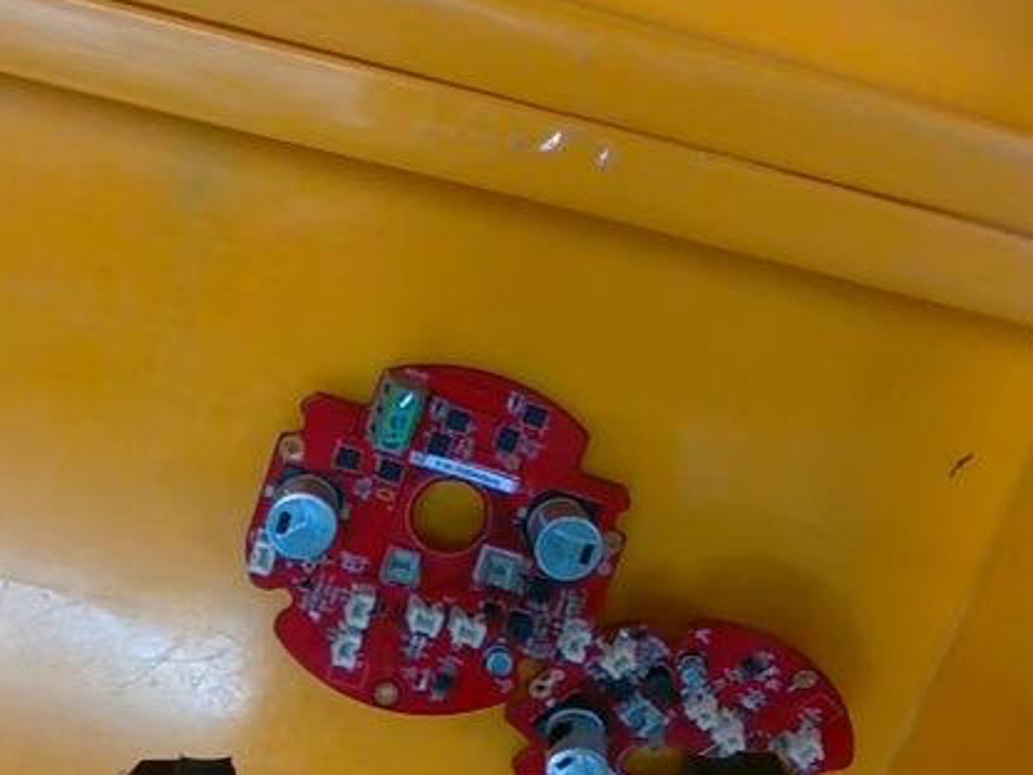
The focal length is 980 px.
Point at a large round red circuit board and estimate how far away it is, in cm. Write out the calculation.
Location: (378, 612)
Opposite edges: (263, 482), (605, 596)
Size in pixels = √((605 − 263)² + (596 − 482)²) = 360 px
Actual size ≈ 9.2 cm
Distance from the camera = focal length × actual size ÷ size in pixels = 980 × 9.2 ÷ 360 = 25.0 cm
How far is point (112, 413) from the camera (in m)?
0.243
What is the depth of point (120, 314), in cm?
23.5
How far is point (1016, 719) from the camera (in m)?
0.241
